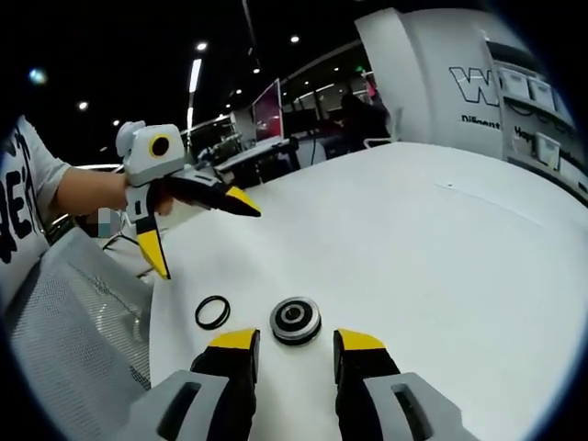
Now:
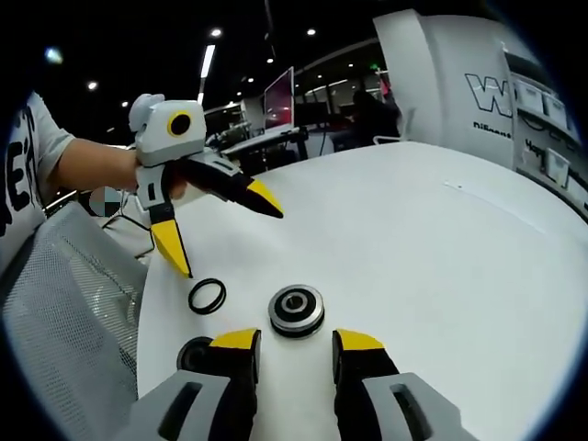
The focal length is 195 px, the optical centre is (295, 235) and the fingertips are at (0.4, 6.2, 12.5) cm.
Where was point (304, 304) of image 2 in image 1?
[302, 315]
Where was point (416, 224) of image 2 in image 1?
[408, 228]
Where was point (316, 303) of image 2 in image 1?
[313, 313]
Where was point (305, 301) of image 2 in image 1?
[302, 312]
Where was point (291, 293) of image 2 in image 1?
[289, 305]
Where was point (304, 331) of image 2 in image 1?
[303, 339]
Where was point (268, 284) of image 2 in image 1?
[267, 297]
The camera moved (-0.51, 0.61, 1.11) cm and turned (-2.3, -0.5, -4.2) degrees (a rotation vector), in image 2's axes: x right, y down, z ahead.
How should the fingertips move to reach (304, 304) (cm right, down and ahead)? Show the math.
Same point in image 1: (302, 315)
Lens distortion: small
Without the rotation = (302, 315) rotated by (2.3, 0.5, 4.2) degrees = (298, 306)
Disparity in x = 298 - 304 = -6 px, too small to triangulate
Depth ~ 13.4 cm
Right of the camera ~ 0.6 cm
Down from the camera ~ 5.0 cm
Offset = (right, down, depth) - fingertips = (0.6, 5.0, 13.4) - (0.4, 6.2, 12.5) = (0.2, -1.2, 0.9) cm
Between the fingers? maybe
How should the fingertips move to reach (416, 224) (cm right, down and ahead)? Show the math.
Same point in image 1: (408, 228)
Lens distortion: too large to triangulate
Depth ~ 22.1 cm
Right of the camera ~ 16.0 cm
Down from the camera ~ -1.4 cm
Offset = (right, down, depth) - fingertips = (16.0, -1.4, 22.1) - (0.4, 6.2, 12.5) = (15.6, -7.6, 9.6) cm
Between the fingers? no
